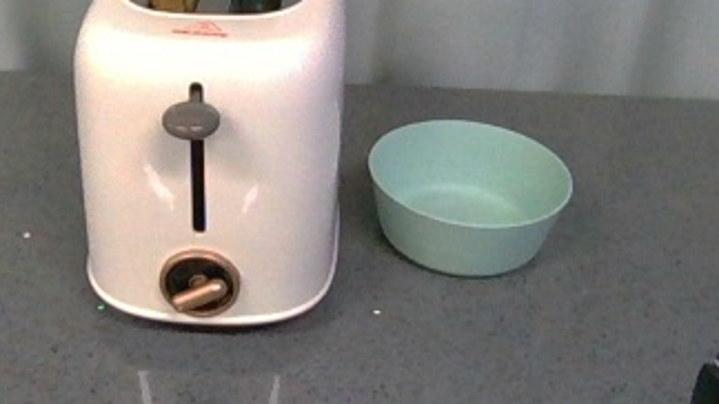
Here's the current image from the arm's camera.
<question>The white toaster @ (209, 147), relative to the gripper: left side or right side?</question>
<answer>left</answer>
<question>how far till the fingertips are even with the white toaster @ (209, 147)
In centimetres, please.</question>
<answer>27.5</answer>
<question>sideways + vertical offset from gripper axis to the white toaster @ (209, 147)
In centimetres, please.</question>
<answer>left by 2.9, then down by 11.1</answer>
